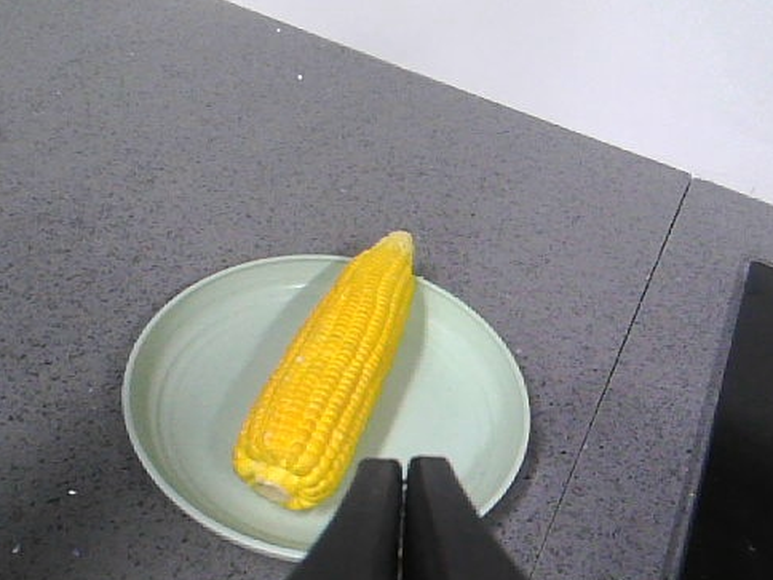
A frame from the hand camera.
the yellow cob - width - 5 centimeters
camera proximity the green plate vs the yellow cob - The yellow cob
dist the green plate at 206,352 to the yellow cob at 305,422 - 9 centimeters
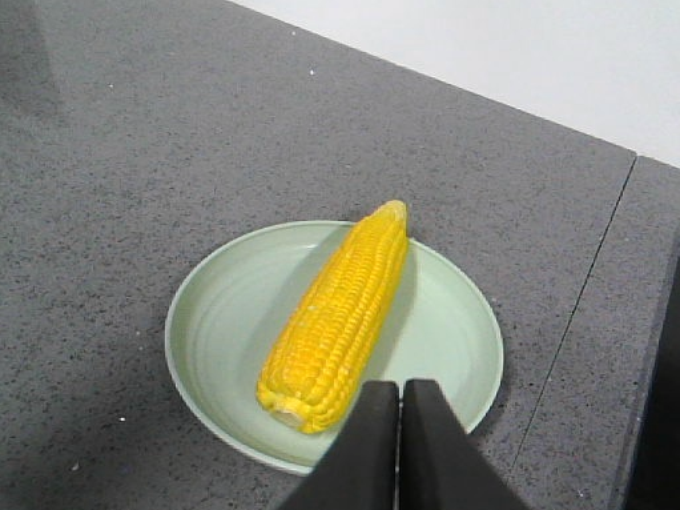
camera proximity the green plate vs the yellow cob - The yellow cob
dist the green plate at 233,305 to the yellow cob at 318,357 - 9 centimeters
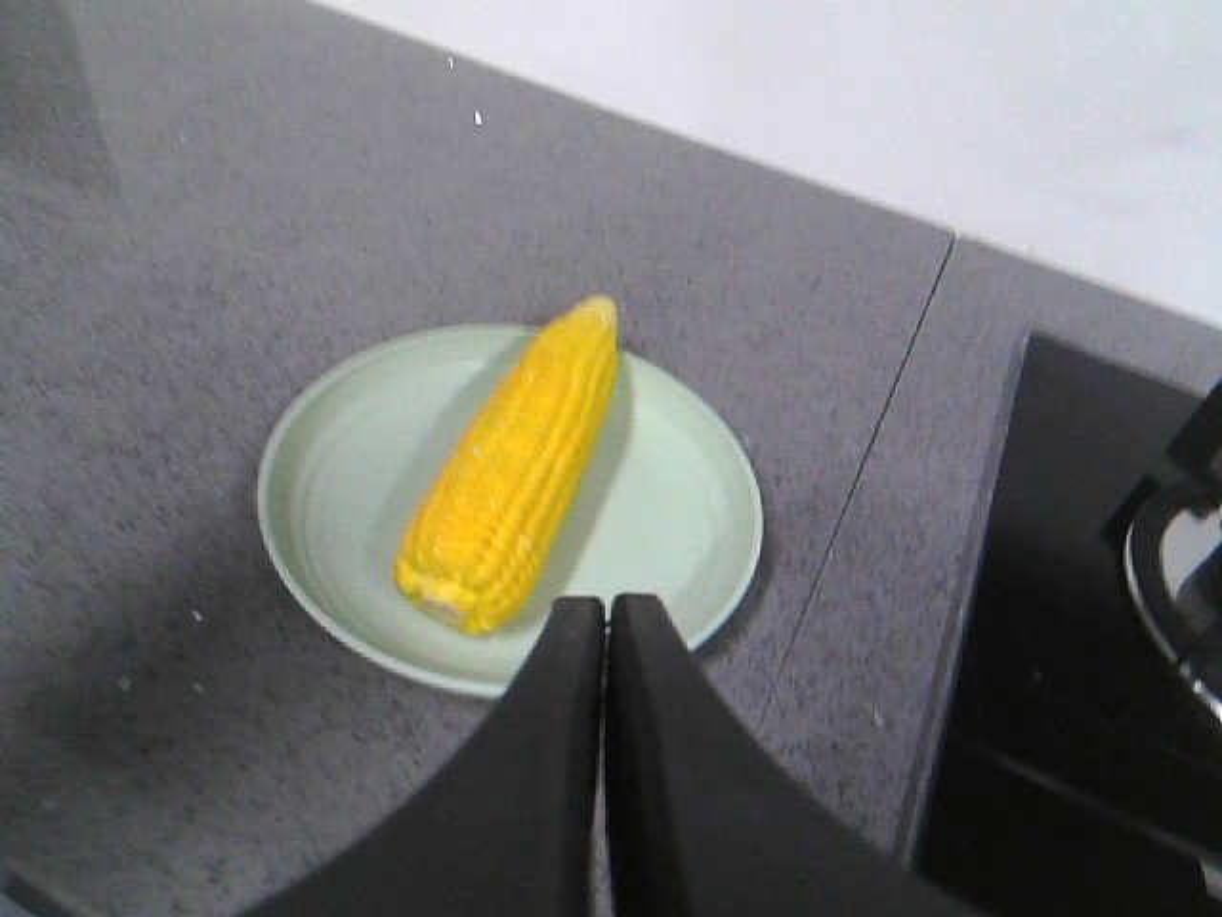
camera proximity the green plate vs the yellow cob - The yellow cob
dist the green plate at 669,516 to the yellow cob at 482,533 - 10 centimeters
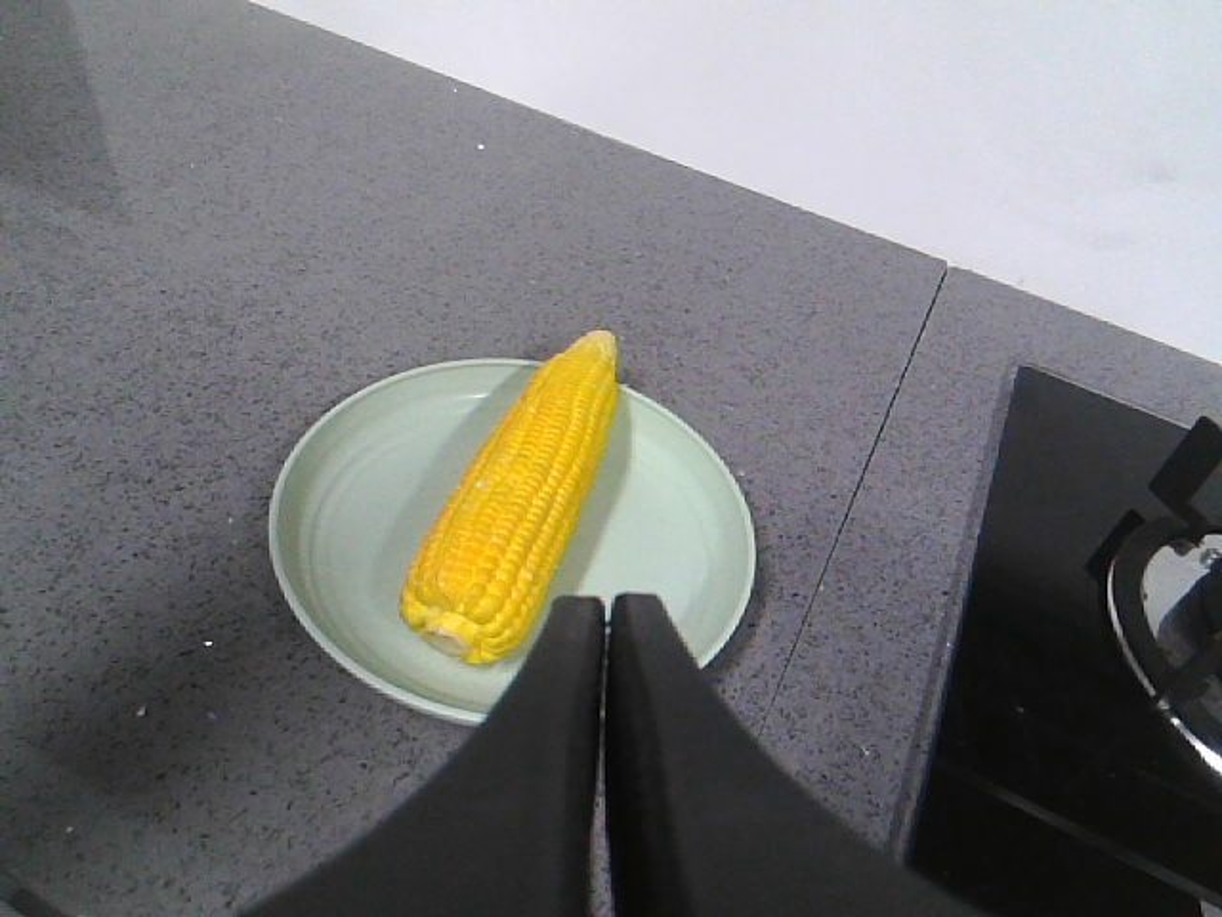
camera proximity the yellow cob vs the green plate - The yellow cob
dist the yellow cob at 489,554 to the green plate at 371,472 - 9 centimeters
